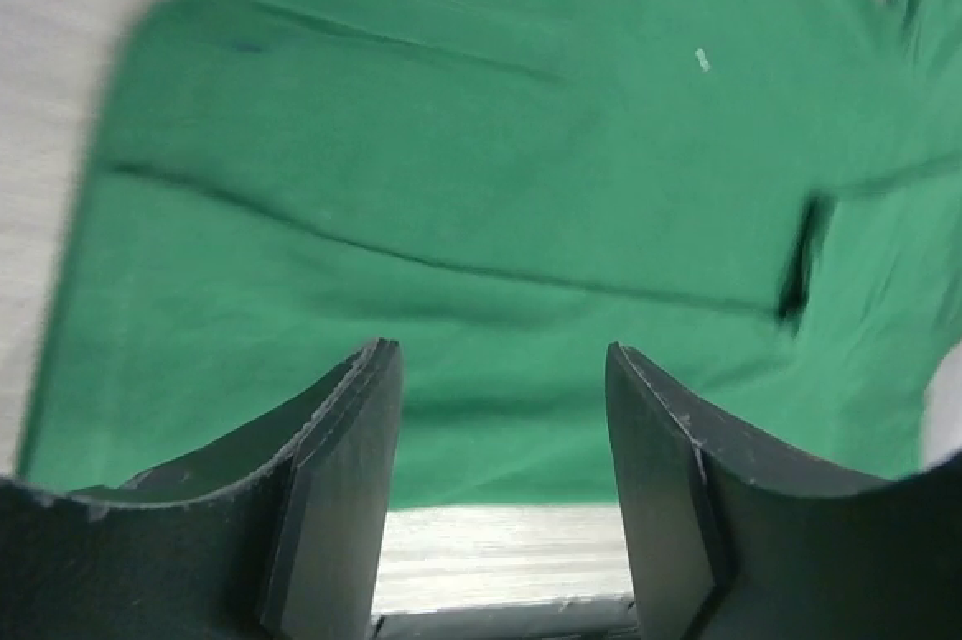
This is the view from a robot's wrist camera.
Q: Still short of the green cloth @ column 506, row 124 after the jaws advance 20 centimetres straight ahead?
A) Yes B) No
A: B
